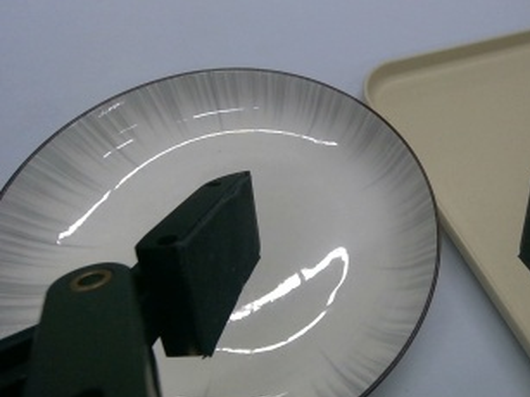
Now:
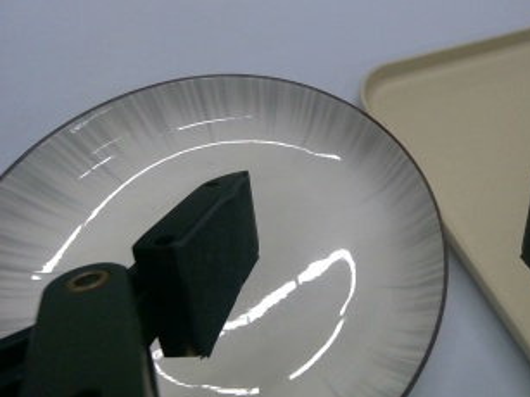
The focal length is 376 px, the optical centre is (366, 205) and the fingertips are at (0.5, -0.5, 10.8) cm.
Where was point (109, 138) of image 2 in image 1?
[127, 125]
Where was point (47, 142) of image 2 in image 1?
[69, 128]
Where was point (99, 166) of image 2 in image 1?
[117, 150]
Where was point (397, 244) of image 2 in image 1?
[393, 229]
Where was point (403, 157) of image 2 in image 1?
[401, 147]
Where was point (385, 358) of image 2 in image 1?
[377, 331]
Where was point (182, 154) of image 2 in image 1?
[193, 142]
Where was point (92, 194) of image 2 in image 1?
[109, 175]
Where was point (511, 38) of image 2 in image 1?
[514, 39]
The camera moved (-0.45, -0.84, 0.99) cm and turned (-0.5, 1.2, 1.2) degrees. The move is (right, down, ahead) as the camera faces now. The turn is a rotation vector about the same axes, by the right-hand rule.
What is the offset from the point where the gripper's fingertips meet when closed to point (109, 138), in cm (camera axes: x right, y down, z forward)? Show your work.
Same point in image 1: (127, 125)
Lens distortion: small, but the point shifts too little to triangulate reliably
Depth ≈ 17.5 cm
Right of the camera = (x - centre x) · depth / focal length = (109 - 366) · 17.5 / 376 = -12.0 cm
Down from the camera = (y - centre y) · depth / focal length = (138 - 205) · 17.5 / 376 = -3.1 cm
From the fingertips = (right, down, depth) - fingertips = (-12.0, -3.1, 17.5) - (0.5, -0.5, 10.8) = (-12.5, -2.6, 6.7) cm
Would closing now pinch that exact spot? no
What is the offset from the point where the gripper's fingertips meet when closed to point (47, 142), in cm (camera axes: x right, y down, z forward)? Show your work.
Same point in image 1: (69, 128)
Lens distortion: small, but the point shifts too little to triangulate reliably
Depth ≈ 15.7 cm
Right of the camera ≈ -13.5 cm
Down from the camera ≈ -2.7 cm
From the fingertips = (right, down, depth) - fingertips = (-13.5, -2.7, 15.7) - (0.5, -0.5, 10.8) = (-14.0, -2.2, 4.9) cm
Would closing now pinch that exact spot? no
